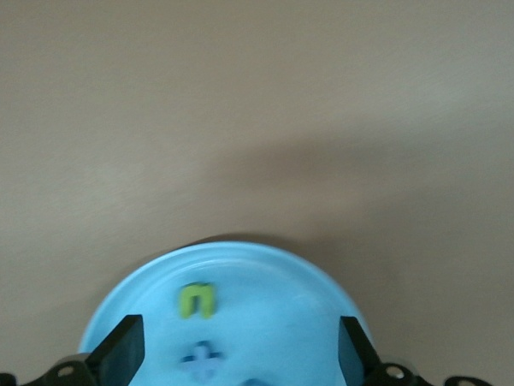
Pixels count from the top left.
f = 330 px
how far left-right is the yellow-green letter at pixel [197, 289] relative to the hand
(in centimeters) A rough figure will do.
3 centimeters left.
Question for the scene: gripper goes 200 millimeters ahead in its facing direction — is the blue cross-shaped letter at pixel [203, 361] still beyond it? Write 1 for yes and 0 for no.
0
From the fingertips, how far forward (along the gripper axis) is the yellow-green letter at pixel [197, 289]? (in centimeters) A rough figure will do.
7 centimeters.
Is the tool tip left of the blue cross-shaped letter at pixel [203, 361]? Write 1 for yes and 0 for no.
0
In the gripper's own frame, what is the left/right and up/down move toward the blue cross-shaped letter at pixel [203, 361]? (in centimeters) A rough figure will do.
3 centimeters left; 5 centimeters down.
